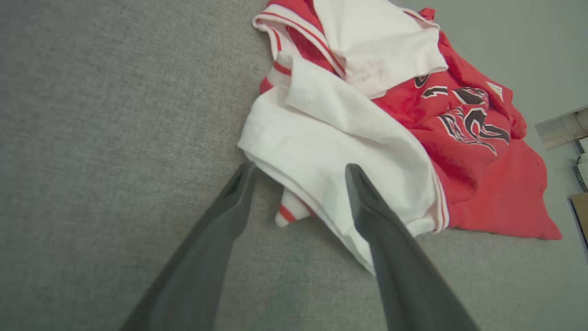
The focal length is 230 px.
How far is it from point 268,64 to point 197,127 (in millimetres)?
62

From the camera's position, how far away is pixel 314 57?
151 millimetres

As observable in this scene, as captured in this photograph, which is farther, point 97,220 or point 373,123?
point 373,123

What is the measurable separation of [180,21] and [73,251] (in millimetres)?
119

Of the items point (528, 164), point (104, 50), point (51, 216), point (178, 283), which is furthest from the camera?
point (528, 164)

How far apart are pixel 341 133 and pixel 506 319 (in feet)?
0.804

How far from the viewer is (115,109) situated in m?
0.095

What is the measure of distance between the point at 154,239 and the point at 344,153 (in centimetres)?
9.4

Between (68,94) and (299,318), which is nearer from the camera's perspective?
(68,94)

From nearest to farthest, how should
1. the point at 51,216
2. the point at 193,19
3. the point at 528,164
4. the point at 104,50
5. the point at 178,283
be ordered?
the point at 178,283, the point at 51,216, the point at 104,50, the point at 193,19, the point at 528,164

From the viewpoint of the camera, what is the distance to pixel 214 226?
7.1 cm

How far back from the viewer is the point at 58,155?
0.268ft

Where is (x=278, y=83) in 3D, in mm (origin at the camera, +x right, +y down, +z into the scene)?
(-8, -39, 118)

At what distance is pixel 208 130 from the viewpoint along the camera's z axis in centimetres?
11.0

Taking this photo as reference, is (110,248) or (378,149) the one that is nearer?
(110,248)

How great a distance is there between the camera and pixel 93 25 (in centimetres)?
9.9

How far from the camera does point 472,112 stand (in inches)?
8.27

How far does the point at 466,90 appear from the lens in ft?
0.736

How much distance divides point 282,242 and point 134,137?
0.084 metres

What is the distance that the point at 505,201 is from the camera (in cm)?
22.6

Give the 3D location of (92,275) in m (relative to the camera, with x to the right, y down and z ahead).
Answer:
(-0.074, 0.044, 0.078)

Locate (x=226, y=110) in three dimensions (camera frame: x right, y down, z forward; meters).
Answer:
(-0.035, -0.025, 0.117)

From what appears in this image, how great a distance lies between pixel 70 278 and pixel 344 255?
0.398ft
